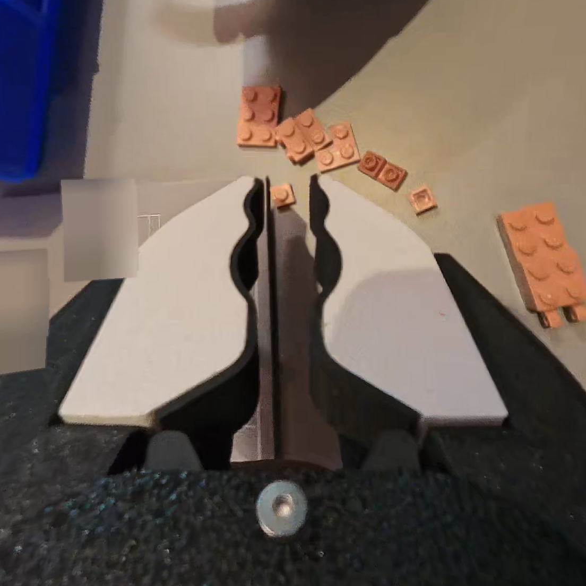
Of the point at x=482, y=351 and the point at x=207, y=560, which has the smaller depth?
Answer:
The point at x=207, y=560.
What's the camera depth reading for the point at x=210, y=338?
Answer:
7.7 centimetres.
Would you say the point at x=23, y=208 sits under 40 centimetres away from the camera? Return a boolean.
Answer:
True
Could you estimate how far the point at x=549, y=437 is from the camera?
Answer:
6.5 centimetres.
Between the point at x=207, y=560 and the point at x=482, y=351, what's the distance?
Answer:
5.1 centimetres.
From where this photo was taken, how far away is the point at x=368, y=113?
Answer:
15.4 centimetres.
